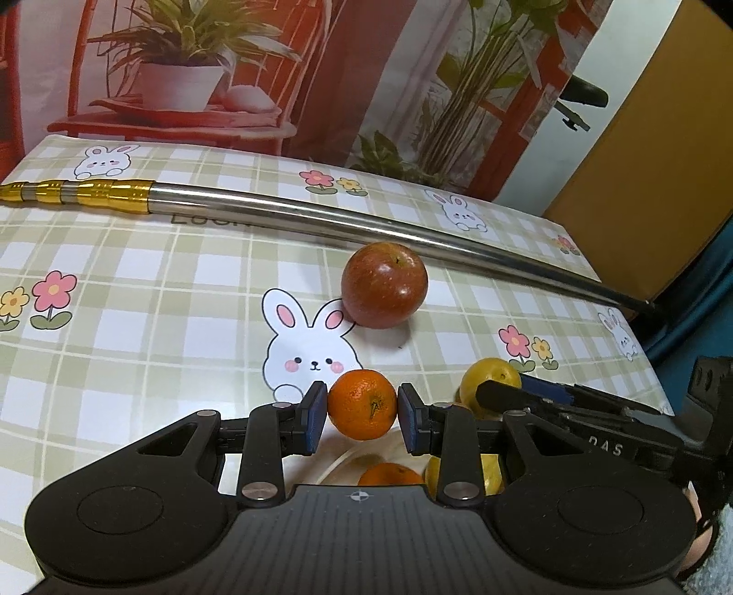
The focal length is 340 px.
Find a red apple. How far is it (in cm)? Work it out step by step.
Position in the image: (384, 286)
Edges: (341, 285), (428, 285)
Apparent size = 428 - 341 = 87 px
True size ~ 6.0 cm
Distance = focal length * true size / apparent size = 340 * 6.0 / 87 = 23.4 cm
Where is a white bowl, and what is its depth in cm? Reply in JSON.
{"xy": [339, 460], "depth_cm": 15.8}
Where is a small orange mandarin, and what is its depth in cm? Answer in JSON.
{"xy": [362, 405], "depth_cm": 13.1}
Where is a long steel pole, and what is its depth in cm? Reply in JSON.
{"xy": [298, 213], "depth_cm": 27.5}
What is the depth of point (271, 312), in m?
0.232
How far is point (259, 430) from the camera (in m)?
0.084
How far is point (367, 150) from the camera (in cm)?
57.7
